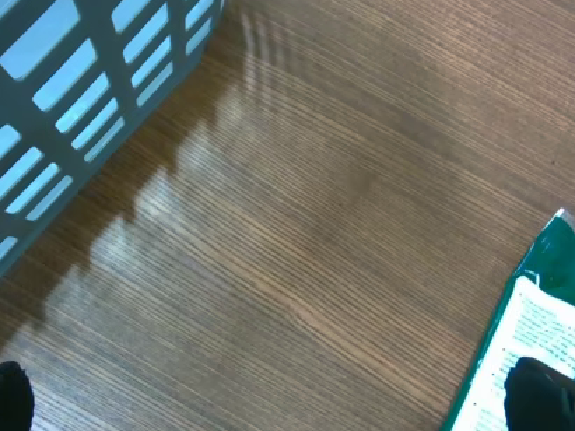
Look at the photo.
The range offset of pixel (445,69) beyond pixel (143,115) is 60mm.
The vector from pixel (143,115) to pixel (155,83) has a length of 24mm.
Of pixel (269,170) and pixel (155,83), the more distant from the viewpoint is pixel (269,170).
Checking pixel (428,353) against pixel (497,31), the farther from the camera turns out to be pixel (497,31).
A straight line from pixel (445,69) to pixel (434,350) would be 178mm long.
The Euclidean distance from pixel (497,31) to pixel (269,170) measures 185mm.
